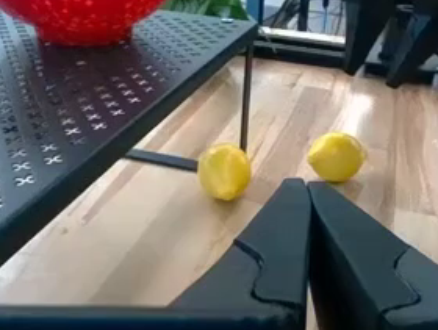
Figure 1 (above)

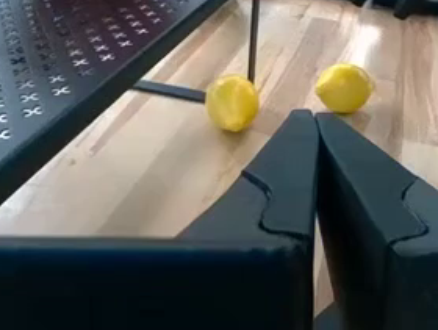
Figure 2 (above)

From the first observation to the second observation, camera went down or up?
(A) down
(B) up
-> A
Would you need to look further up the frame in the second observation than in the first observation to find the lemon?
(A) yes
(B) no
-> A
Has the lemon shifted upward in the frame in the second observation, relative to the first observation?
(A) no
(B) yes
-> B
